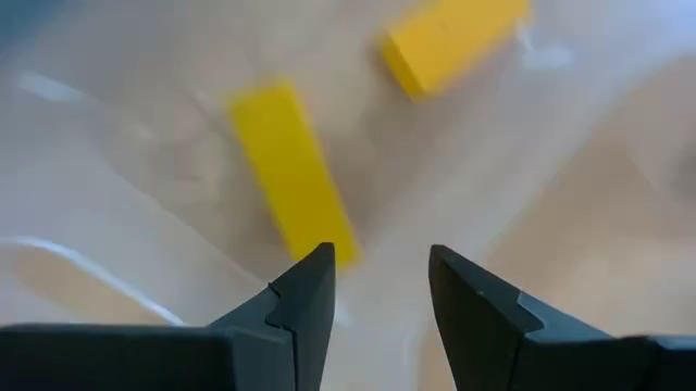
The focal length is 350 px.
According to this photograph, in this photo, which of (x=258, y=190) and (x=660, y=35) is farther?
(x=660, y=35)

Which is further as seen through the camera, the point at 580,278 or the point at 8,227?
the point at 580,278

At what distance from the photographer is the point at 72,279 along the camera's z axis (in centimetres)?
13.1

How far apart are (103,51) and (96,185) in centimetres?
4.8

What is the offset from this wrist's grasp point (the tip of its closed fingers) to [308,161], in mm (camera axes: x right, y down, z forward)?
(-26, -33, 25)

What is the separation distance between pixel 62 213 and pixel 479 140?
17.5 cm

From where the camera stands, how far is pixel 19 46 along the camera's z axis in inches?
4.58

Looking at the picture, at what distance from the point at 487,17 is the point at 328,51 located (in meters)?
0.065

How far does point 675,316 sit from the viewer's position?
0.735ft

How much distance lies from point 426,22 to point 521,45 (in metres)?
0.063

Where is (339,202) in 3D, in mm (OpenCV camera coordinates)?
(-5, 2, 155)

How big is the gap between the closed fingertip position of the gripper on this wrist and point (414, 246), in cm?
6.1

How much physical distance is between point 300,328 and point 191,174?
0.316 ft

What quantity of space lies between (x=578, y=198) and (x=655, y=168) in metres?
0.057

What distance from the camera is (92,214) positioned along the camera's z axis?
13.0 centimetres

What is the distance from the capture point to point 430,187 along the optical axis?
0.542 ft

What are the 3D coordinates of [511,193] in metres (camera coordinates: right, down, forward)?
(0.081, -0.003, 0.178)

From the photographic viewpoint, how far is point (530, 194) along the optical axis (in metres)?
0.181

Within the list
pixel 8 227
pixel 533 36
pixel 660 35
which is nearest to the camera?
pixel 8 227

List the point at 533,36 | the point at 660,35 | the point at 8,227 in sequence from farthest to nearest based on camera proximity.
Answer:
the point at 660,35 > the point at 533,36 > the point at 8,227

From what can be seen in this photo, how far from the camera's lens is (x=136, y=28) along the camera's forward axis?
0.124m

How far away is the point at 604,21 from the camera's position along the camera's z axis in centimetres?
17.8

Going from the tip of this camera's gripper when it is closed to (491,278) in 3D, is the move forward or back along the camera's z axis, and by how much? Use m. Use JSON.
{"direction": "back", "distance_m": 0.030}

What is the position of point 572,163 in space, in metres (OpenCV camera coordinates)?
(0.117, -0.019, 0.185)

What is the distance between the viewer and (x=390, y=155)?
0.516 feet

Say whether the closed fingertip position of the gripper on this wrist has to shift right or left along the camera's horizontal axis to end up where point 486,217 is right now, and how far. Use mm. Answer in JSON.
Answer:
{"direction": "right", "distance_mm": 58}
